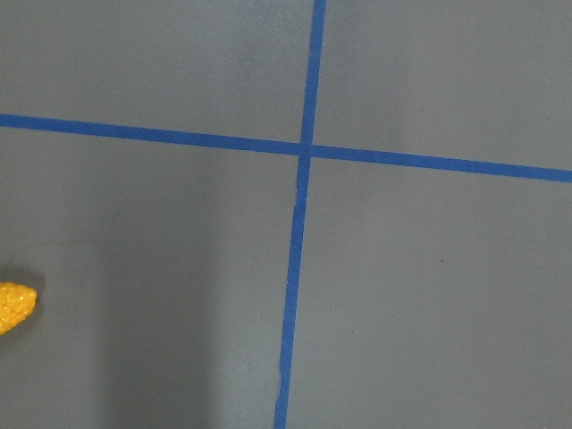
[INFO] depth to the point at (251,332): 0.339 m.
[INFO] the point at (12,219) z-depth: 0.327 m.
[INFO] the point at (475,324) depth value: 0.350 m.
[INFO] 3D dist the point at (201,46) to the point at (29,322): 0.261 m.
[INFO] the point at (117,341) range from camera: 0.333 m.
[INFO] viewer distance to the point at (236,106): 0.335 m.
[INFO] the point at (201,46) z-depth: 0.333 m.
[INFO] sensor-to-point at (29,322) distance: 0.329 m.
